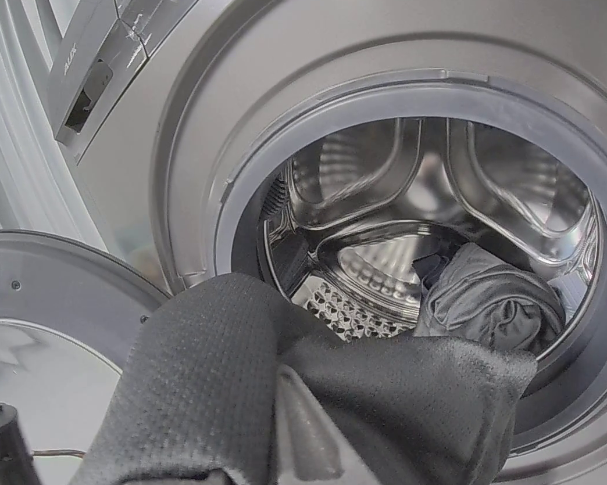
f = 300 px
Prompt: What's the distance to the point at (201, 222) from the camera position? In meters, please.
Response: 0.246 m

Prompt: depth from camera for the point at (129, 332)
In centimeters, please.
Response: 24.7 cm

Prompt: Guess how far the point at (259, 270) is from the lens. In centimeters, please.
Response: 29.3 cm

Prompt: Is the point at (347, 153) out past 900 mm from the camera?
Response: No

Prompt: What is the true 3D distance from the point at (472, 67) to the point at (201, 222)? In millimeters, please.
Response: 219 mm

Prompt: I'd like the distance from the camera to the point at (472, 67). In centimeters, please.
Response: 11.8 cm

